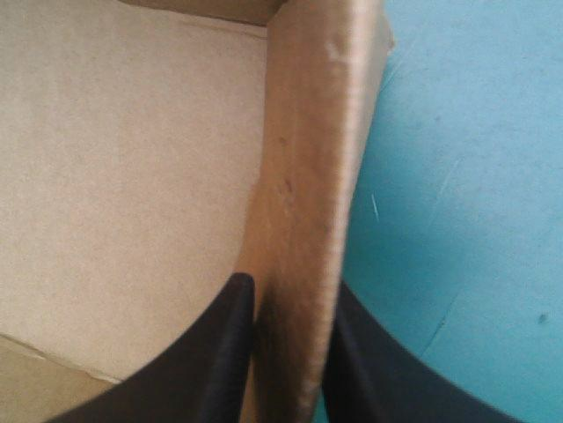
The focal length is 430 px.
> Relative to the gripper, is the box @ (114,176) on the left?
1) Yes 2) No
1
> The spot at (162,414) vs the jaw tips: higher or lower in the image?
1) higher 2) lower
2
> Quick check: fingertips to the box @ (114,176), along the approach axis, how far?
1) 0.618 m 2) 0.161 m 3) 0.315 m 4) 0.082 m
4
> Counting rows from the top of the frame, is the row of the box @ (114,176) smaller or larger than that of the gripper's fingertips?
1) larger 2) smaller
2
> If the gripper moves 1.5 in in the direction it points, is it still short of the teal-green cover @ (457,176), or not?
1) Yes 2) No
1
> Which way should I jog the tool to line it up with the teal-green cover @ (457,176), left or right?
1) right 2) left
1
